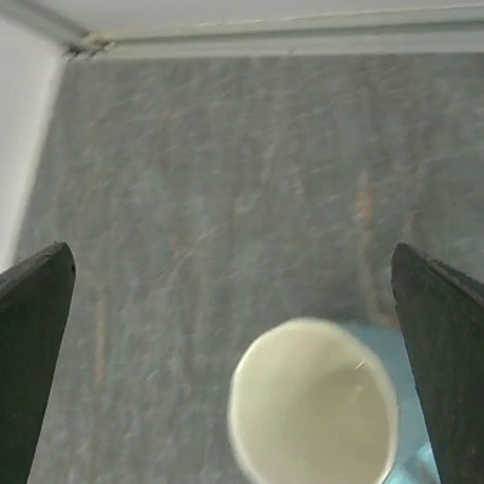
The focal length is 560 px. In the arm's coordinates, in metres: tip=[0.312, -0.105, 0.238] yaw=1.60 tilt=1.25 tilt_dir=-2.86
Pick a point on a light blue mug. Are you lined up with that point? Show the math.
Light blue mug: pixel (330, 437)
Spot straight below the gripper: (468, 307)
Gap right in the image: about -0.045 m
Gap up in the image: about -0.062 m
Image right, in the arm's axes = (cos(yaw), sin(yaw)) = (cos(1.60), sin(1.60)) = (-0.029, 1.000)
Image up, in the arm's axes = (-sin(yaw), cos(yaw)) = (-1.000, -0.029)
Move = gap right * image right + gap up * image up = -0.045 * (-0.029, 1.000) + (-0.062) * (-1.000, -0.029) = (0.063, -0.043) m
Goal = tip + move = (0.312, -0.105) + (0.063, -0.043) = (0.375, -0.148) m
Distance to move = sqrt(0.063^2 + (-0.043)^2) = 0.076 m
Lined up (within 0.02 m)? 0.076 >= 0.02, so no
